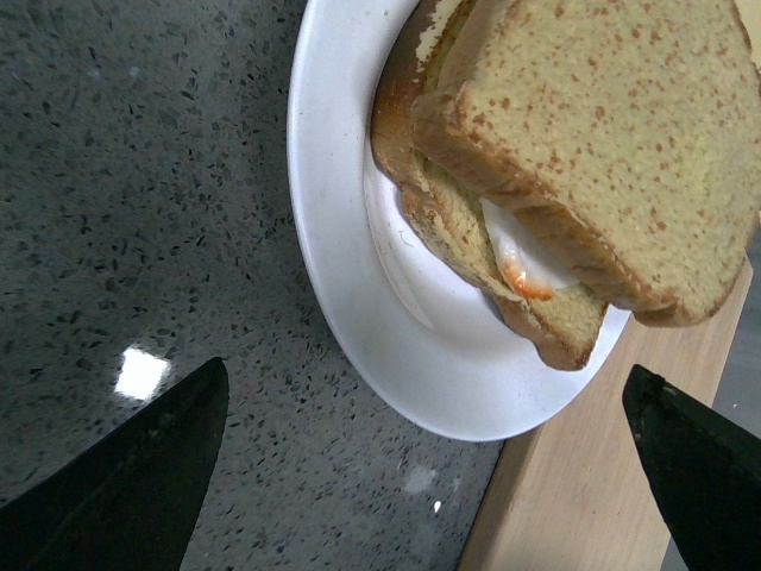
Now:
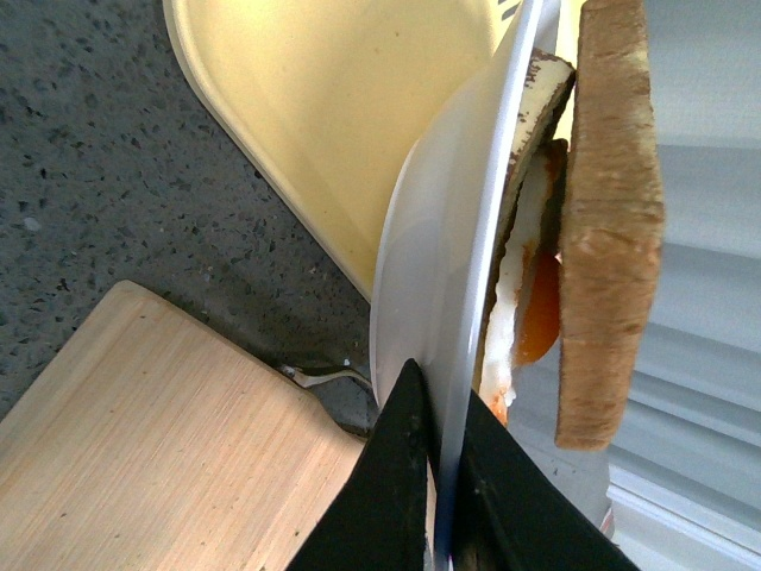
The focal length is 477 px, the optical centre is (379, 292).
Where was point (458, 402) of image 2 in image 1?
moved
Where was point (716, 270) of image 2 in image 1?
out of view
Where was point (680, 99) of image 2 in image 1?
out of view
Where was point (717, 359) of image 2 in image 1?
out of view
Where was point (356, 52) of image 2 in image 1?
out of view
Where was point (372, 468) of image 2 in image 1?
on the gripper
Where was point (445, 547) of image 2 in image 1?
on the gripper
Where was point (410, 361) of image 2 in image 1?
on the gripper
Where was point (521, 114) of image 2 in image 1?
out of view
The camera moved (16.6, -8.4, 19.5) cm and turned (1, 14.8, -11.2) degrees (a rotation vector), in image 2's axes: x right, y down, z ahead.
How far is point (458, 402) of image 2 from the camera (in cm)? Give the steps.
Same point in image 1: it moved, so can't triangulate
Depth by eye ≈ 7.3 cm
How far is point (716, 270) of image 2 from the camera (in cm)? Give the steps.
Same point in image 1: out of view, so can't triangulate
Depth by eye ≈ 40.3 cm
